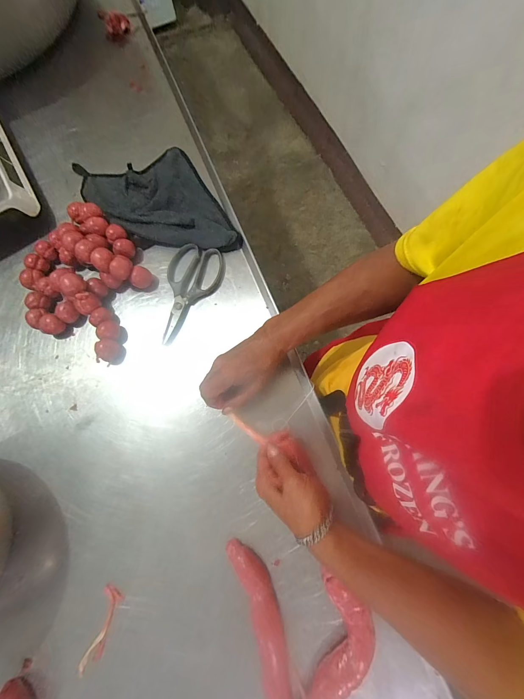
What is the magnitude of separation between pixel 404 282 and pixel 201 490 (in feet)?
1.342

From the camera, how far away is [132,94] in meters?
0.656

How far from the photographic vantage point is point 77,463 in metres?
0.465

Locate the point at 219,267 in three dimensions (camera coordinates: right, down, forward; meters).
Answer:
(-0.078, -0.149, 0.536)

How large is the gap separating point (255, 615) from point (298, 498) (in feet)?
0.650

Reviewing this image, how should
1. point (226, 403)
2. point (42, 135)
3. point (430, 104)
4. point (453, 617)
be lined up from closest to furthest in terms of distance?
point (453, 617) → point (226, 403) → point (42, 135) → point (430, 104)

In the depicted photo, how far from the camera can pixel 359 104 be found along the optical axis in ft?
3.815

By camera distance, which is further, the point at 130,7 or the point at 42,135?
the point at 130,7

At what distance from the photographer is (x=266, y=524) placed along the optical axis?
429 millimetres

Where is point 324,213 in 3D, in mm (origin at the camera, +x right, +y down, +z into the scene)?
(318, -684, 1486)

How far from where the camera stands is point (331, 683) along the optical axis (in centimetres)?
36.7

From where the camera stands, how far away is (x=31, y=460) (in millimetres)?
470

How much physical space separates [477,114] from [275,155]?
98.4 cm

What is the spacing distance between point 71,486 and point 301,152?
5.819 ft

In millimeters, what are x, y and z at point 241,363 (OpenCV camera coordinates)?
(-28, 19, 394)

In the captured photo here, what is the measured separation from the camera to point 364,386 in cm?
30.1

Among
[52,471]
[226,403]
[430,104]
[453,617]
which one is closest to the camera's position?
[453,617]

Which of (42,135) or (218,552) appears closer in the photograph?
(218,552)

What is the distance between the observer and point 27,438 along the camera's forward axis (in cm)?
47.7

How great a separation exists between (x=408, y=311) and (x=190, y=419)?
0.350 m

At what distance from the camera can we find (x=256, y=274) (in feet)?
1.737

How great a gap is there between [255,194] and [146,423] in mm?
1418

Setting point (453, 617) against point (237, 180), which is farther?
point (237, 180)
